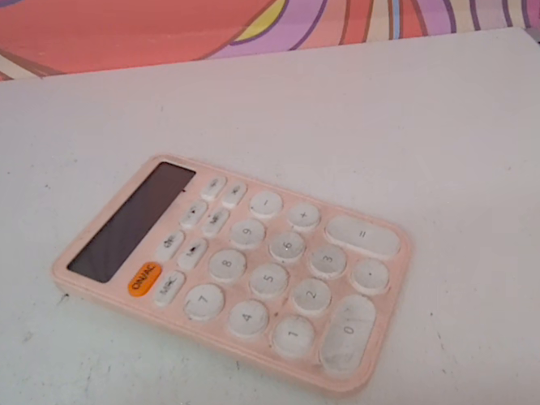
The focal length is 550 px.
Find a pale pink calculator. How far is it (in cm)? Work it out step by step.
Pixel: (251, 266)
Endpoints: (102, 210), (389, 319)
Size in the image = √((389 - 102)² + (319 - 210)²) = 307 px
True size ≈ 14.1 cm
Depth = focal length · true size / size in the image = 550 · 14.1 / 307 = 25.3 cm
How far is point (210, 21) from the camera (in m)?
0.409
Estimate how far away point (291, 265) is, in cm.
23.8
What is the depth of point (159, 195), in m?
0.264
